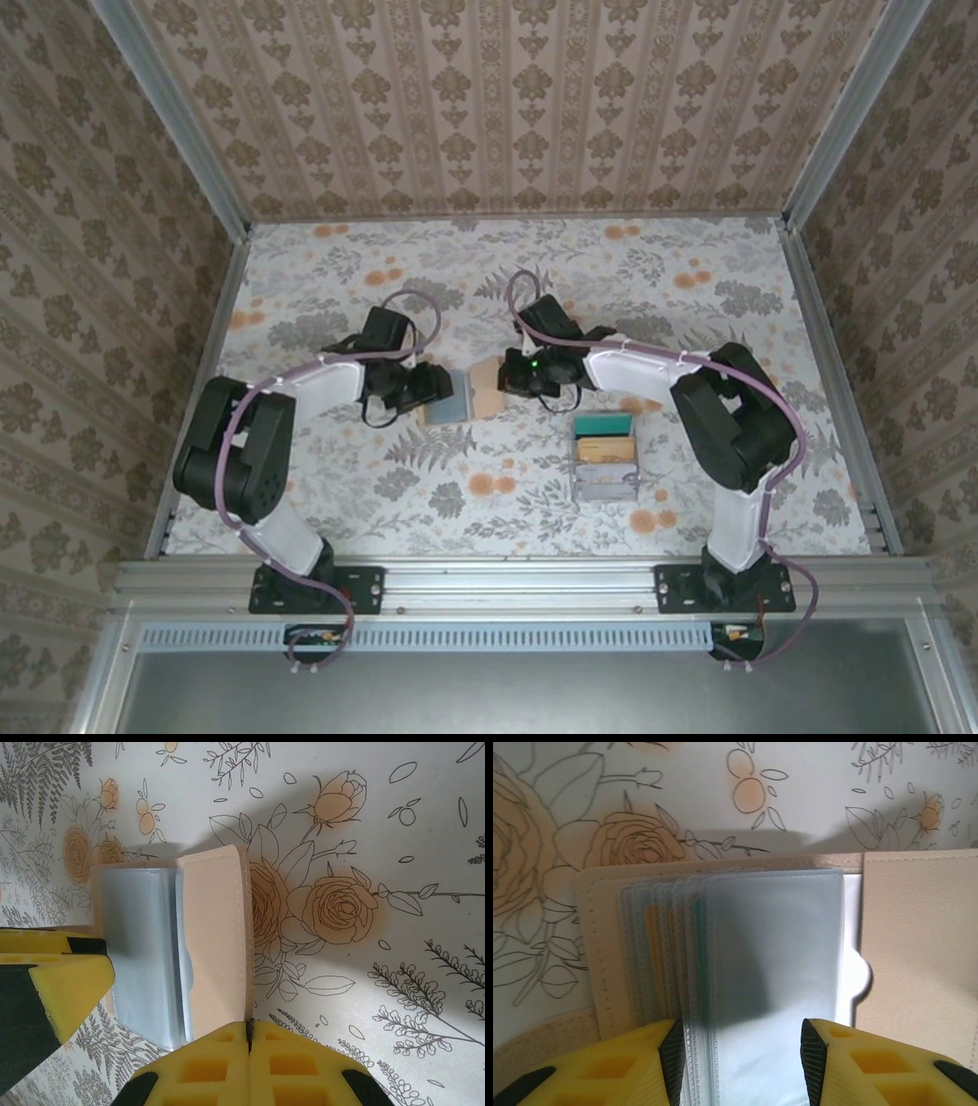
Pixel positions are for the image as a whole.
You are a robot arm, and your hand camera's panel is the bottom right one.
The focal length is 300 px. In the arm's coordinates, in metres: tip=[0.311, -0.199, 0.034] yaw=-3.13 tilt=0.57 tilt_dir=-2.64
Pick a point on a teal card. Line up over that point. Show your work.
Teal card: pixel (703, 962)
Where the gripper would land: (732, 1021)
Error right in the picture ~ -0.009 m
Error up in the picture ~ 0.023 m
Picture right, in the arm's axes = (cos(yaw), sin(yaw)) = (cos(-3.13), sin(-3.13)) = (-1.000, -0.012)
Picture up, in the arm's axes = (-sin(yaw), cos(yaw)) = (0.012, -1.000)
Move = error right * picture right + error up * picture up = -0.009 * (-1.000, -0.012) + 0.023 * (0.012, -1.000) = (0.009, -0.023) m
Target = tip + move = (0.311, -0.199) + (0.009, -0.023) = (0.320, -0.222) m
Length of the move = sqrt(0.009**2 + (-0.023)**2) = 0.025 m
Already lined up (within 0.02 m)? 0.025 >= 0.02, so no
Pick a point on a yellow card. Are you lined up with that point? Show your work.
Yellow card: pixel (653, 950)
Where the gripper would land: (732, 1021)
Error right in the picture ~ -0.023 m
Error up in the picture ~ 0.027 m
Picture right, in the arm's axes = (cos(yaw), sin(yaw)) = (cos(-3.13), sin(-3.13)) = (-1.000, -0.012)
Picture up, in the arm's axes = (-sin(yaw), cos(yaw)) = (0.012, -1.000)
Move = error right * picture right + error up * picture up = -0.023 * (-1.000, -0.012) + 0.027 * (0.012, -1.000) = (0.023, -0.027) m
Target = tip + move = (0.311, -0.199) + (0.023, -0.027) = (0.334, -0.226) m
Length of the move = sqrt(0.023**2 + (-0.027)**2) = 0.035 m
Lined up (within 0.02 m)? 0.035 >= 0.02, so no
